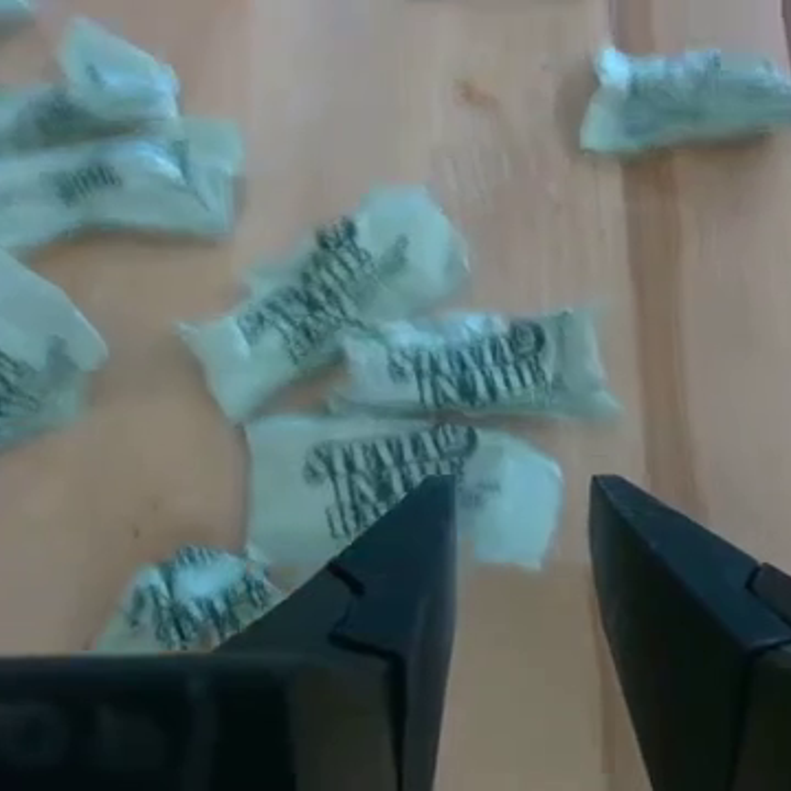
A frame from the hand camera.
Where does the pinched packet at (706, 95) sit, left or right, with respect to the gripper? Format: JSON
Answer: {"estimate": "right"}
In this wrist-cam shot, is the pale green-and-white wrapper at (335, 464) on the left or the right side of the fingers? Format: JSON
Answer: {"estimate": "left"}
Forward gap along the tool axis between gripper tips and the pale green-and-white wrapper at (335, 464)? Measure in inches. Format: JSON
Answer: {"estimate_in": 1.1}
